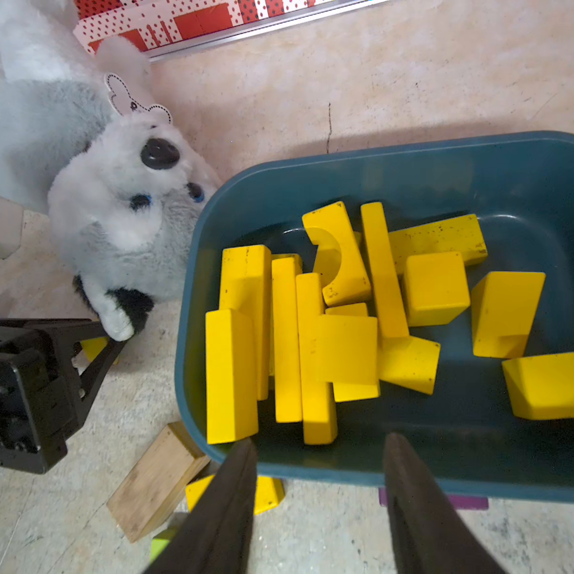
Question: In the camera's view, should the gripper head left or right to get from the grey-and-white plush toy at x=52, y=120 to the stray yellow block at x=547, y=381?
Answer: right

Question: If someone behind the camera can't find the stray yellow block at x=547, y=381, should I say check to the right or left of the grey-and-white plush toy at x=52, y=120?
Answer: right

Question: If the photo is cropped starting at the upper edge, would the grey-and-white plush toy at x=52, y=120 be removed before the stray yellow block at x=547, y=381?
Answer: yes

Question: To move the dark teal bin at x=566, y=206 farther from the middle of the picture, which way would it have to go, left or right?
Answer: right

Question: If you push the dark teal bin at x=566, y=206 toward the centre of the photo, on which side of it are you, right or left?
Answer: right

